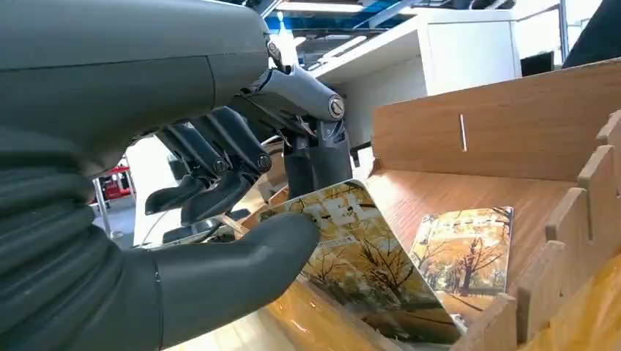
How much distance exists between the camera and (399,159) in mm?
308

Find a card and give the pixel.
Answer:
(359, 255)

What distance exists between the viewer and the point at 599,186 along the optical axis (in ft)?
0.348

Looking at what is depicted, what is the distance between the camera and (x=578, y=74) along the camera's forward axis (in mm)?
172
